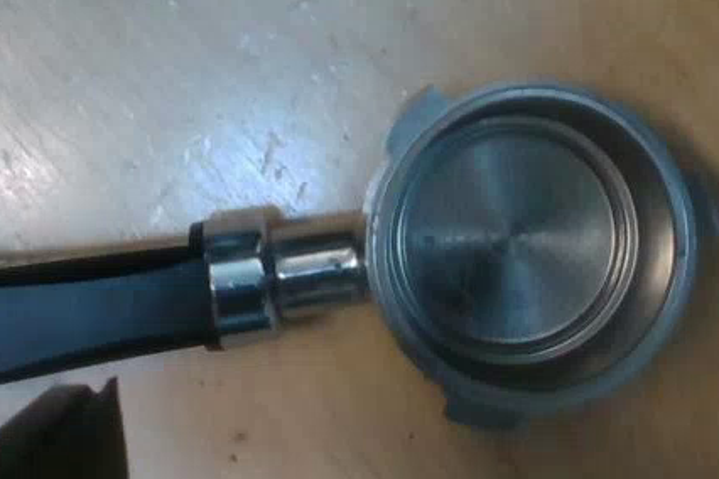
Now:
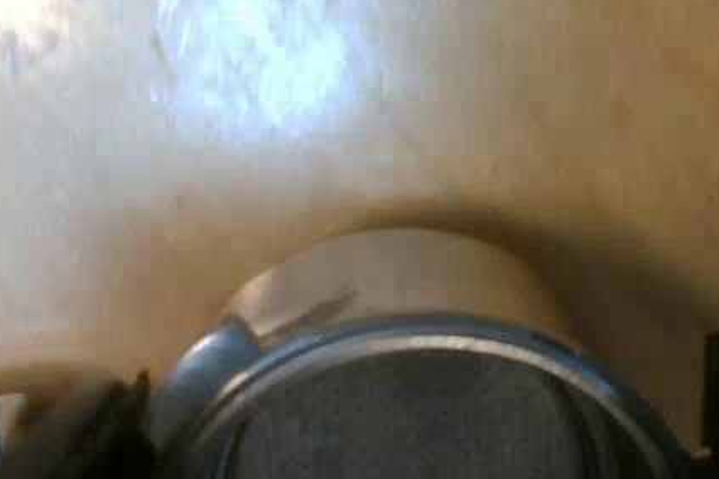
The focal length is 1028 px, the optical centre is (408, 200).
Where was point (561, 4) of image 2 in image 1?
[578, 7]
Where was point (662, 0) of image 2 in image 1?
[636, 4]
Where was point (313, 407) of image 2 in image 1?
[451, 229]
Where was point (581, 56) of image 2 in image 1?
[591, 37]
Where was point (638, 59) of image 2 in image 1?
[625, 39]
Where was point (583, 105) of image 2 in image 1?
[594, 67]
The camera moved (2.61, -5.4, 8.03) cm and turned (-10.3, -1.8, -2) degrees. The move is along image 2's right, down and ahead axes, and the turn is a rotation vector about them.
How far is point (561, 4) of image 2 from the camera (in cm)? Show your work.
In image 1: (578, 7)
Lens distortion: small
Without the rotation = (578, 7) rotated by (10.3, 1.8, 2) degrees = (632, -188)
Disparity in y = -188 - 4 = -192 px
Pixels from centre = -188 - 200 = -388 px
Depth = (focal length · move down - pixels from centre · move ahead) / disparity = (1028 · (-5.4) - (-388) · 8.03) / (-192) = (-5551.2 - (-3115.64)) / (-192) = -2435.56 / (-192) = 12.7 cm
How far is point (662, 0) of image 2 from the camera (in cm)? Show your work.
In image 1: (636, 4)
Lens distortion: small
Without the rotation = (636, 4) rotated by (10.3, 1.8, 2) degrees = (694, -190)
Disparity in y = -190 - 0 = -190 px
Pixels from centre = -190 - 200 = -390 px
Depth = (focal length · move down - pixels from centre · move ahead) / disparity = (1028 · (-5.4) - (-390) · 8.03) / (-190) = (-5551.2 - (-3131.7)) / (-190) = -2419.5 / (-190) = 12.7 cm
